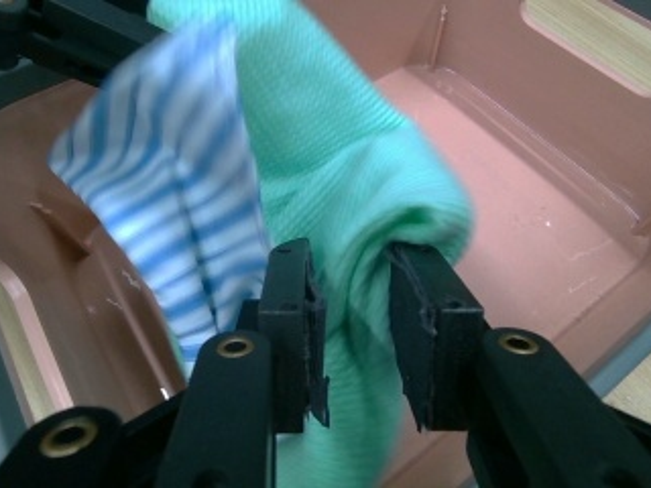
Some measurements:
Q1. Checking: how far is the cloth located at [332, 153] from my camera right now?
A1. About 14.7 cm.

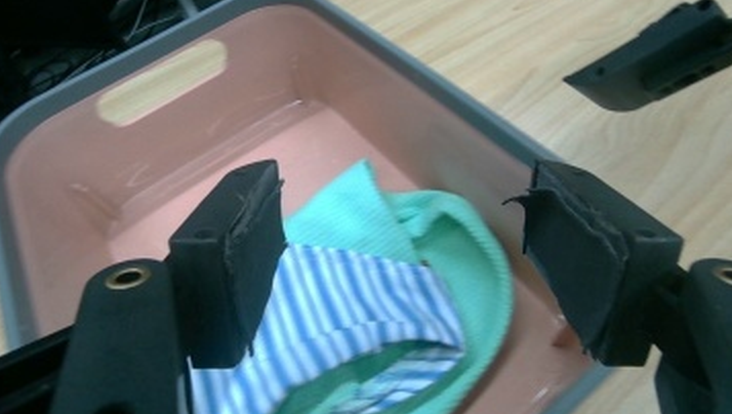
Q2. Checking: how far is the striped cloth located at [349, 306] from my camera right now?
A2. About 20.9 cm.

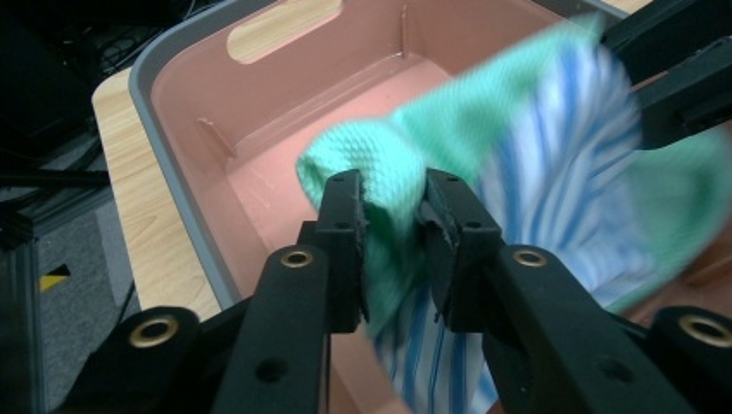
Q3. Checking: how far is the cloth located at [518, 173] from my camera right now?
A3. About 10.6 cm.

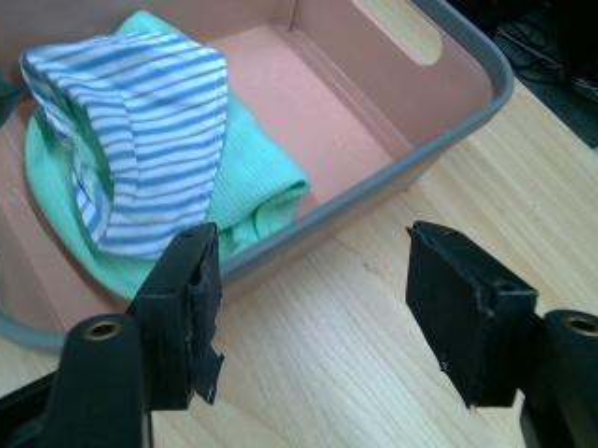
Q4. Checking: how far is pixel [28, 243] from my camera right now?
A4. About 20.8 cm.

